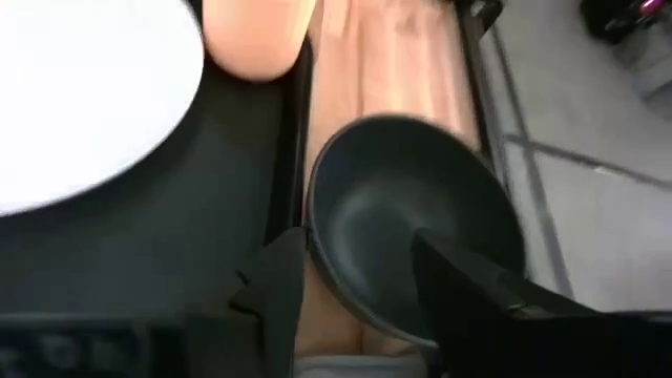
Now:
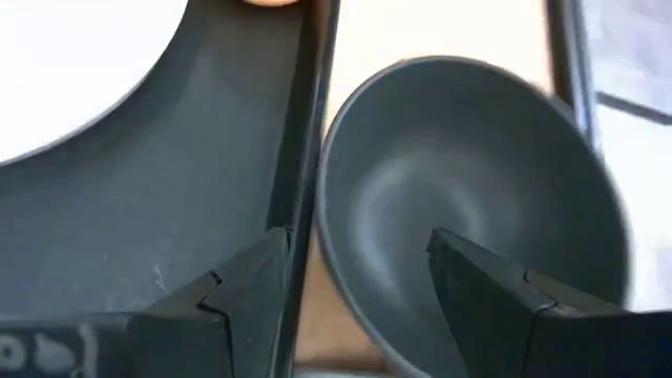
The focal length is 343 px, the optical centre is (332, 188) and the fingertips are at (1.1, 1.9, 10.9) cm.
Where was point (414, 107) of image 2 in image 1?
[373, 151]
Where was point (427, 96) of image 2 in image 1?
[383, 142]
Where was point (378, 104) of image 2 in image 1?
[347, 148]
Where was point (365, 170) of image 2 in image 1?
[339, 198]
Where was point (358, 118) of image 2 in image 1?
[333, 159]
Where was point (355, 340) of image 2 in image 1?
[337, 330]
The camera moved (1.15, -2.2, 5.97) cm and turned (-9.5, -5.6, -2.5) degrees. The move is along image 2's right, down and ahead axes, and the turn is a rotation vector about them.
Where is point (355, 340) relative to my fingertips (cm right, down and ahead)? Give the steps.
In image 1: (337, 330)
Lens distortion: small
With the camera's turn undone = (337, 330) rotated by (9.5, 5.6, 2.5) degrees = (365, 268)
Shift in y = 268 - 340 = -72 px
Pixels from centre = 268 - 188 = 80 px
Depth = (focal length × move down - pixels from centre × move ahead) / shift = (343 × (-2.2) - 80 × 5.97) / (-72) = (-754.6 - 477.6) / (-72) = -1232.2 / (-72) = 17.1 cm
Right of the camera = (x - centre x) × depth / focal length = (355 - 332) × 17.1 / 343 = 1.1 cm
Down from the camera = (y - centre y) × depth / focal length = (340 - 188) × 17.1 / 343 = 7.6 cm
From the fingertips = (right, down, depth) - fingertips = (1.1, 7.6, 17.1) - (1.1, 1.9, 10.9) = (0.0, 5.7, 6.2) cm
Would the fingertips close on that exact spot? no
